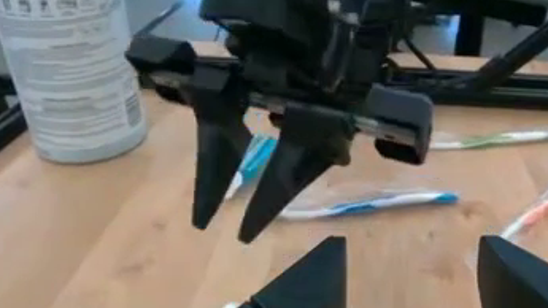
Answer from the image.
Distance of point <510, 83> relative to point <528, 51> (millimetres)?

65mm

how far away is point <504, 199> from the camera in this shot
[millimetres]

444mm

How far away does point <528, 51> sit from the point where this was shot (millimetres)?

567mm

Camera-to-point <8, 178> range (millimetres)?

516mm

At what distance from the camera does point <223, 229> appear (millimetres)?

435mm

